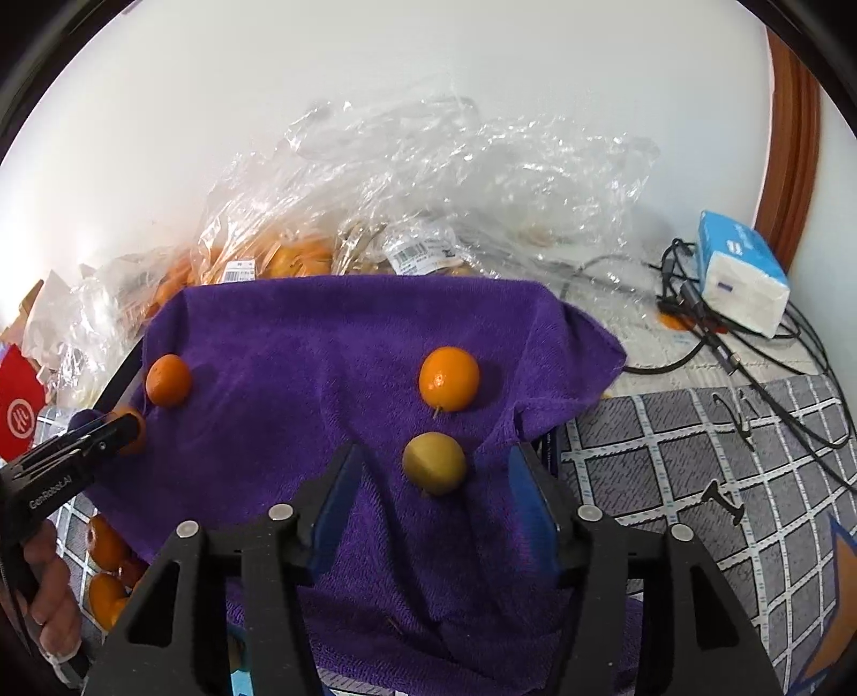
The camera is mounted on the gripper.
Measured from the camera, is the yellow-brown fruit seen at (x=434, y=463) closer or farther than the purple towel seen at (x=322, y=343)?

closer

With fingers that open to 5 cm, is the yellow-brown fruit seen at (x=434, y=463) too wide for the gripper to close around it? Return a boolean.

false

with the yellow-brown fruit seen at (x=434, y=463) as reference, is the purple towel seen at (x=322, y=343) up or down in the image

up

